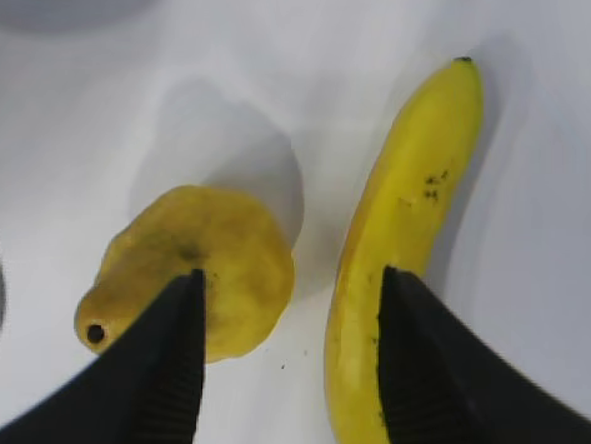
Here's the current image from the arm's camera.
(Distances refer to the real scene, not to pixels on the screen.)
The Euclidean distance from the spot at (520, 404) to the spot at (54, 439) measures 5.4 cm.
Between the spot at (189, 355) and the spot at (562, 434), the object deeper in the scene is the spot at (189, 355).
The spot at (155, 390) appears at a camera distance of 8.5 cm.
The estimated depth of the spot at (54, 439) from the camera is 6.9 cm.
The segment joining the spot at (155, 390) and the spot at (562, 434) has a length of 5.1 cm.
